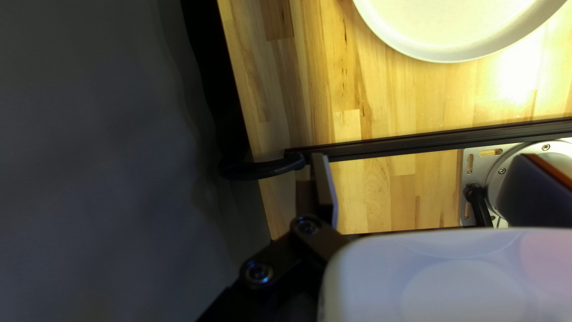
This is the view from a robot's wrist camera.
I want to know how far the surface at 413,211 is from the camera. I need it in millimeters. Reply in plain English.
Depth: 473mm.
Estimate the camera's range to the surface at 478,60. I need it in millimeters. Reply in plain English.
It's about 376mm away.
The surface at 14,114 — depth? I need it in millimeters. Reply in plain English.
248mm from the camera.
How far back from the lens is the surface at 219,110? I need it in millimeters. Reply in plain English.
I'd say 559mm.
